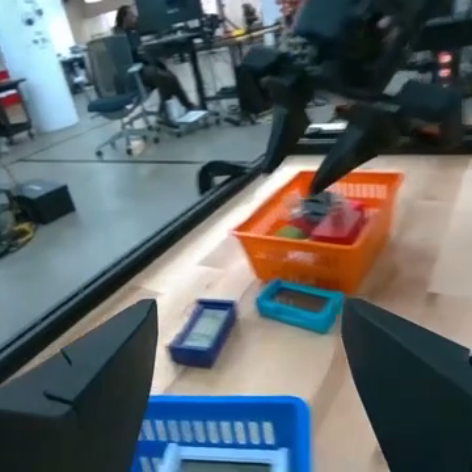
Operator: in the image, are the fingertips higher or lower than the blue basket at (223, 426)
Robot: Higher.
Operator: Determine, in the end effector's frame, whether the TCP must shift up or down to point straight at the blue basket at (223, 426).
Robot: Down.
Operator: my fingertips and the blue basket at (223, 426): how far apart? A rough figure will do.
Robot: 13 centimeters.
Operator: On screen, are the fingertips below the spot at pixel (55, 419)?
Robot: No.
